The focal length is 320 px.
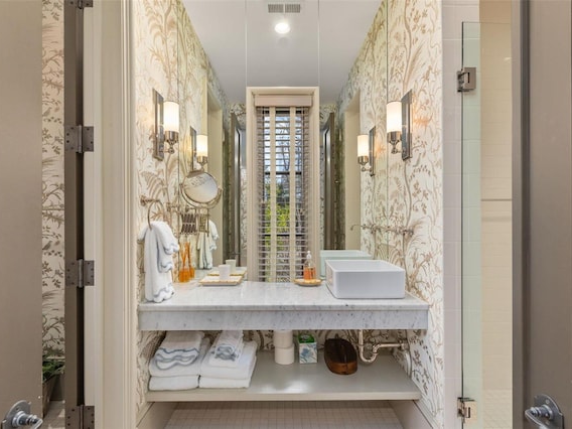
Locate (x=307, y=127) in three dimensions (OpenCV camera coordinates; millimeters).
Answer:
(144, -582, 2173)

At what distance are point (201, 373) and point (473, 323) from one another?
1.30m

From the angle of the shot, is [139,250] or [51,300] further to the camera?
[51,300]

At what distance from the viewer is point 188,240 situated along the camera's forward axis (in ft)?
7.18

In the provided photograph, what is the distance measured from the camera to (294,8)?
83.0 inches

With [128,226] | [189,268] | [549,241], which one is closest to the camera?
[549,241]

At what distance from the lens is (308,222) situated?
7.08 feet

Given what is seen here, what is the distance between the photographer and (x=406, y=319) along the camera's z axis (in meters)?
1.57

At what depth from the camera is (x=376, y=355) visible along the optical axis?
6.10ft

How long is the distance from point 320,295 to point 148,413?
105cm

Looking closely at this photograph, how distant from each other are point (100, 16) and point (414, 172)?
163cm

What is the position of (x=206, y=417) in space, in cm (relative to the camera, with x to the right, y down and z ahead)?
(-47, 121, 193)

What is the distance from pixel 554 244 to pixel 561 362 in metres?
0.21

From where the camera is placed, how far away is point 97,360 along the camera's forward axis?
1367 millimetres

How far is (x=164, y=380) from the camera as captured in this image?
161 centimetres

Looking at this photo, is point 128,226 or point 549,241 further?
point 128,226

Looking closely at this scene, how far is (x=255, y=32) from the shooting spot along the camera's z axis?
219 centimetres

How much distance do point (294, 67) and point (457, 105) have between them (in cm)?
119

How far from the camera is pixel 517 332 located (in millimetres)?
677

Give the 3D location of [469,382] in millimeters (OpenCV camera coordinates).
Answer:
(796, 726, 1412)

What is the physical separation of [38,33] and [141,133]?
2.79 ft

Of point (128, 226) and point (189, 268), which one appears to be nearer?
point (128, 226)

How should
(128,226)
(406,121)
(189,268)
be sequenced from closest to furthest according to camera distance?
(128,226) → (406,121) → (189,268)
